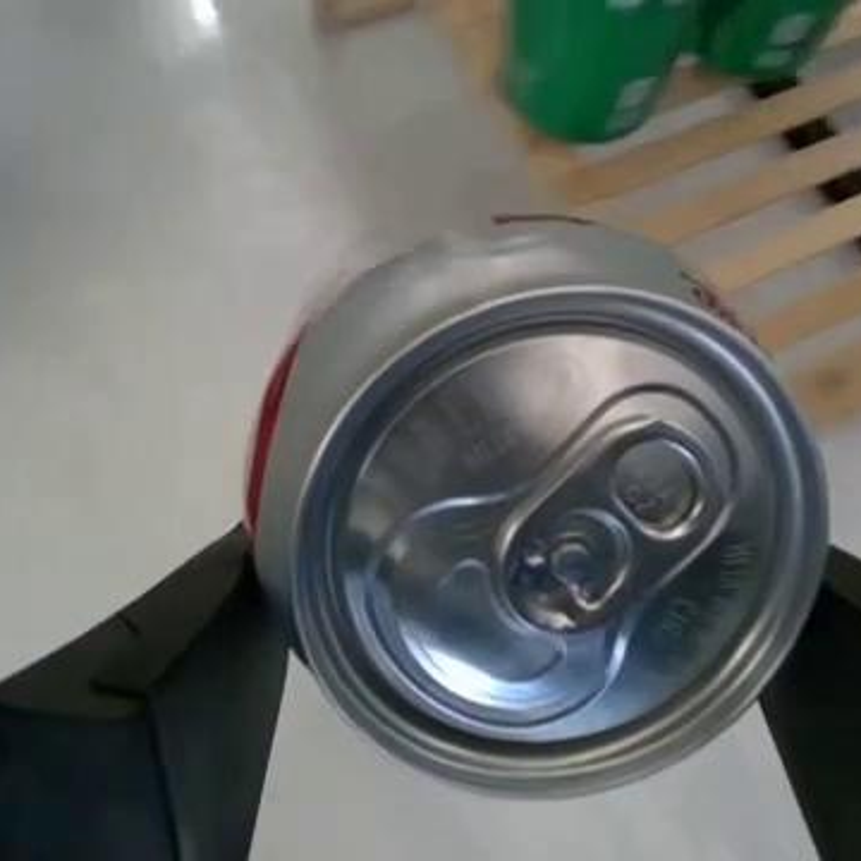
1. How wide does the hand have to open to take the canned beverage at x=534, y=493?
5.6 cm.
2. closer to camera: the canned beverage at x=534, y=493 or the green can at x=591, y=49?
The canned beverage.
